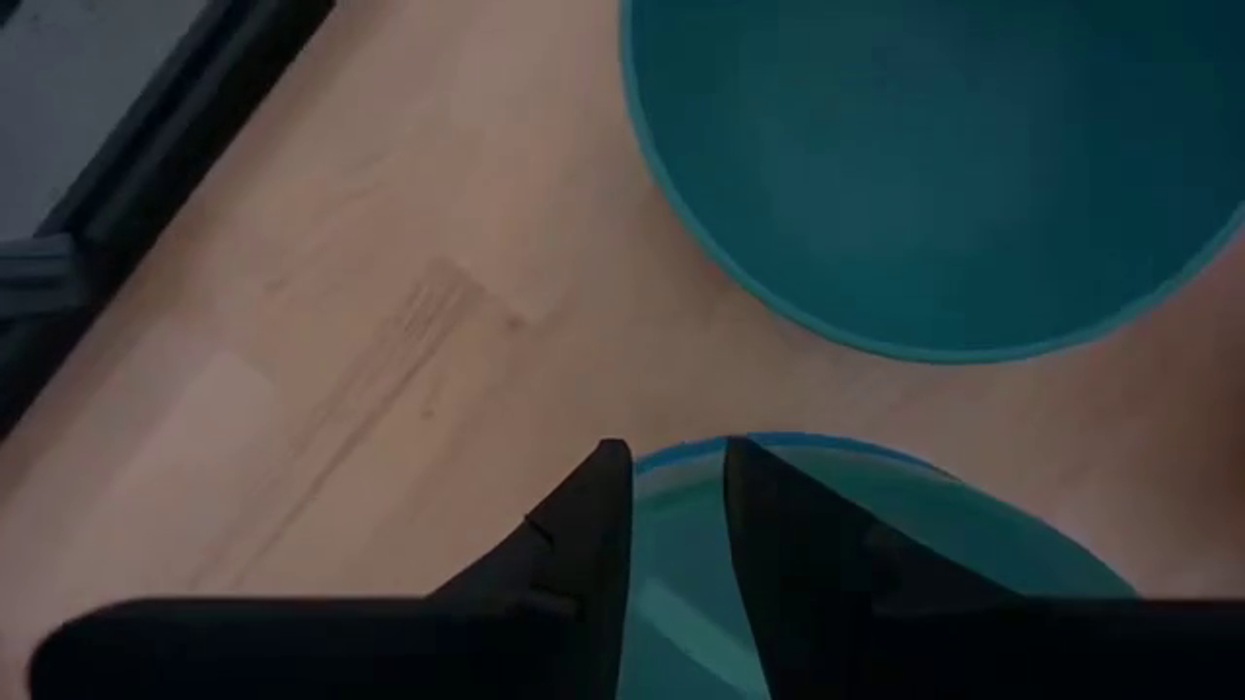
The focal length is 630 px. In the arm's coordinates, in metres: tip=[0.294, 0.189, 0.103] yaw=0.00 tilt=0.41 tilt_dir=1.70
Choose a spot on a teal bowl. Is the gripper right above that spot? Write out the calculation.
Teal bowl: pixel (934, 175)
Spot straight below the gripper: (675, 427)
Gap right in the picture: about 0.081 m
Gap up in the picture: about 0.079 m
Picture right, in the arm's axes = (cos(yaw), sin(yaw)) = (cos(0.00), sin(0.00)) = (1.000, 0.000)
Picture up, in the arm's axes = (-sin(yaw), cos(yaw)) = (0.000, 1.000)
Move = gap right * picture right + gap up * picture up = 0.081 * (1.000, 0.000) + 0.079 * (0.000, 1.000) = (0.081, 0.079) m
Goal = tip + move = (0.294, 0.189) + (0.081, 0.079) = (0.375, 0.268) m
Distance to move = sqrt(0.081^2 + 0.079^2) = 0.113 m
Lined up (within 0.02 m)? 0.113 >= 0.02, so no
